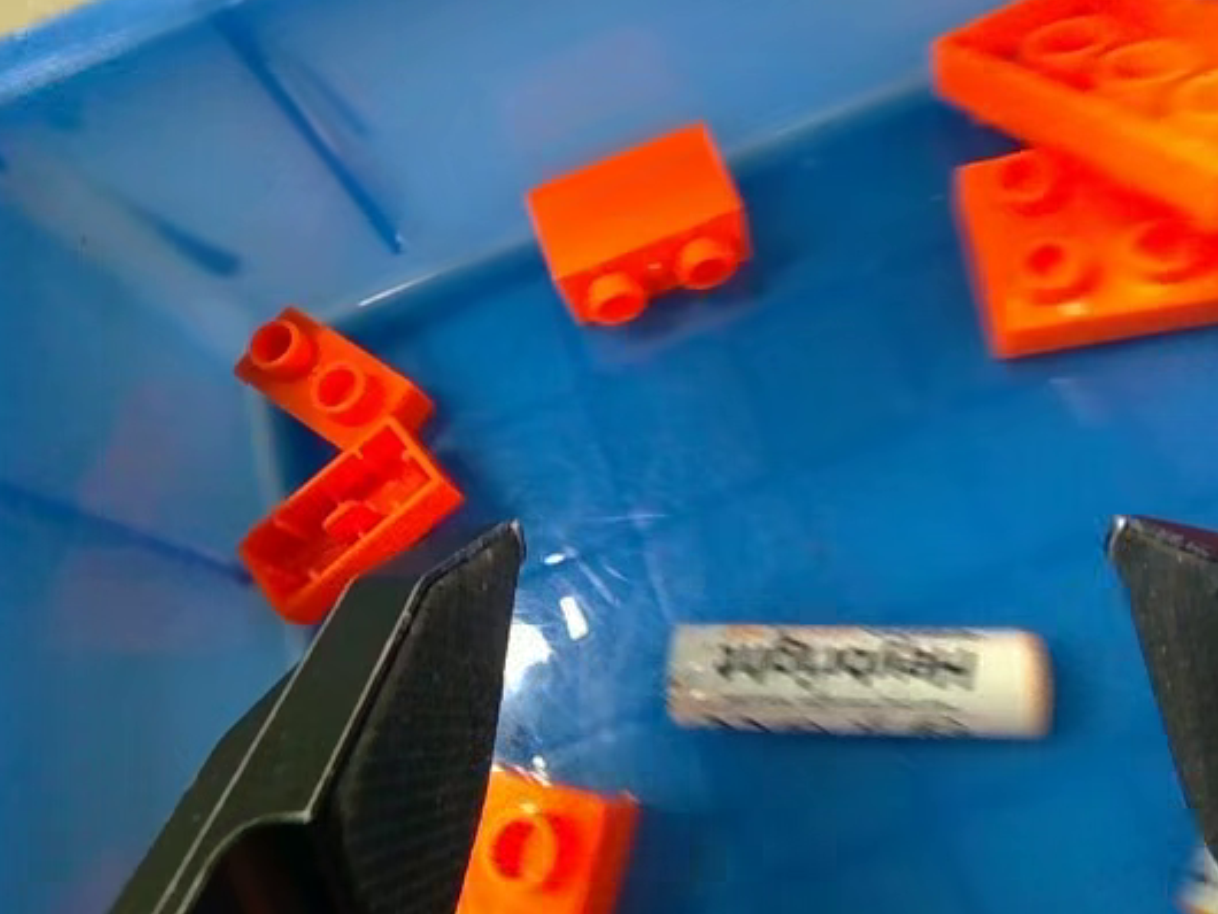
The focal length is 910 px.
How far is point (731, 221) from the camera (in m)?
0.157
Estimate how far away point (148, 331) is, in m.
0.149
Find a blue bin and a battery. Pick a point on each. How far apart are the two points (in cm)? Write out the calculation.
Blue bin: pixel (164, 134), depth ~ 13.1 cm
Battery: pixel (856, 680), depth ~ 12.7 cm
Gap in the image plane ~ 12.7 cm
Depth gap = 13.1 - 12.7 = 0.4 cm
Straight-line distance = sqrt(gap in the image plane**2 + depth gap**2) = sqrt(12.7**2 + 0.4**2) = 12.7 cm
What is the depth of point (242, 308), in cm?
16.1
